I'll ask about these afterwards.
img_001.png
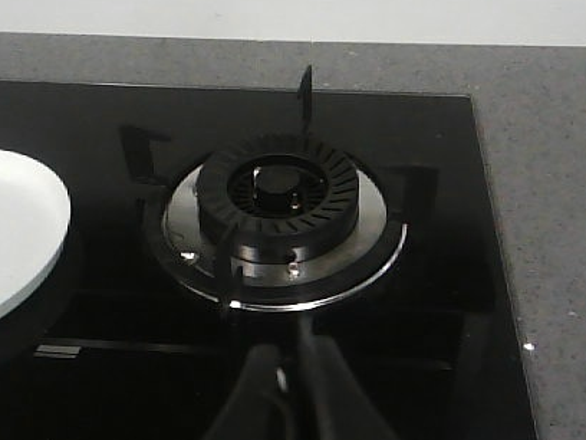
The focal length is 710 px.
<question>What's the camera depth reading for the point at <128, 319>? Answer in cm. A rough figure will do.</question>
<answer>42</answer>
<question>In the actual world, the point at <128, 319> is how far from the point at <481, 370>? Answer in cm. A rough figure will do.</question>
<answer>21</answer>
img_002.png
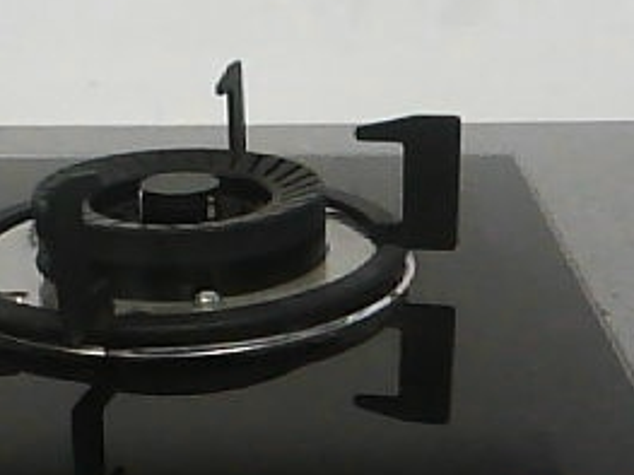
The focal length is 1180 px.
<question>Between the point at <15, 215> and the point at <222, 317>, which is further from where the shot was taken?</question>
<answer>point at <15, 215></answer>
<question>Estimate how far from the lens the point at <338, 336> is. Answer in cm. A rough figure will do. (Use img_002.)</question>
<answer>39</answer>
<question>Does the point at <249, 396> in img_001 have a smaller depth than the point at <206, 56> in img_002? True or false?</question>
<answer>True.</answer>
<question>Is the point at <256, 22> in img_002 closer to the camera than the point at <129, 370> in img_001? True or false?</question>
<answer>False.</answer>
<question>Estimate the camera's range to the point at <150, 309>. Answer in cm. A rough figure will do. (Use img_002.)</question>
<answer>39</answer>
